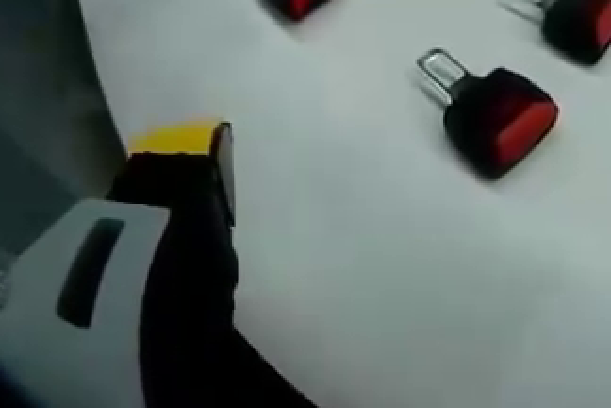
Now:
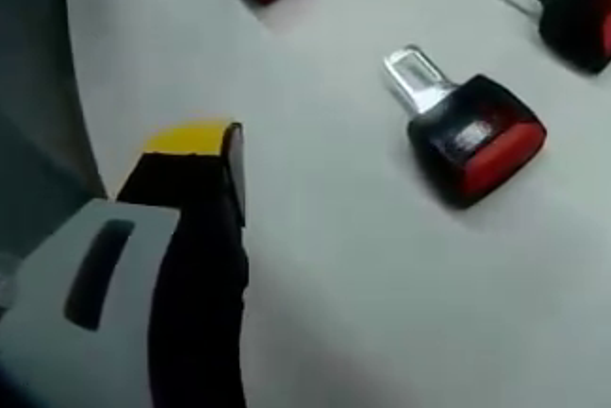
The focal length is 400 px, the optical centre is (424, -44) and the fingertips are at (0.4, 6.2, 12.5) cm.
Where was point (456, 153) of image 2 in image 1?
[487, 132]
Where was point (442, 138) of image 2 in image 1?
[475, 121]
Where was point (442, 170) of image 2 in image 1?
[474, 148]
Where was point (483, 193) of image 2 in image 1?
[510, 165]
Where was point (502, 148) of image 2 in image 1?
[524, 124]
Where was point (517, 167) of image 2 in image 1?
[537, 140]
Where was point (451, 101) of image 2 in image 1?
[478, 90]
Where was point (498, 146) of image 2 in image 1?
[521, 123]
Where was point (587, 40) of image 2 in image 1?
[584, 39]
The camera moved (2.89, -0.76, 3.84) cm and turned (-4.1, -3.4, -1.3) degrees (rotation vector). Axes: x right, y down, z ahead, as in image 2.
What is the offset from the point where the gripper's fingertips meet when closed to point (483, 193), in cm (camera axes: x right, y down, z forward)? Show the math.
In image 1: (510, 165)
Lens distortion: too large to triangulate
Estimated depth ~ 15.7 cm
Right of the camera ~ 2.7 cm
Down from the camera ~ 10.8 cm
From the fingertips = (right, down, depth) - fingertips = (2.7, 10.8, 15.7) - (0.4, 6.2, 12.5) = (2.3, 4.6, 3.2) cm
Would closing now pinch that exact spot? no
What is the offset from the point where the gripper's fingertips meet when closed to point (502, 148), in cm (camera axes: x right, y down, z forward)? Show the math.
In image 1: (524, 124)
Lens distortion: large, but it has little effect on this depth
Corrected for the turn = (524, 124) rotated by (4.1, 3.4, 1.3) degrees = (543, 96)
Shift in y = 96 - 148 = -52 px
Pixels from centre = 96 - (-44) = 140 px
Depth = (focal length * move down - pixels from centre * move ahead) / shift = (400 * (-0.76) - 140 * 3.84) / (-52) = (-304 - 537.6) / (-52) = -841.6 / (-52) = 16.2 cm
Right of the camera ~ 3.5 cm
Down from the camera ~ 8.6 cm
From the fingertips = (right, down, depth) - fingertips = (3.5, 8.6, 16.2) - (0.4, 6.2, 12.5) = (3.1, 2.4, 3.7) cm
Would closing now pinch that exact spot? no
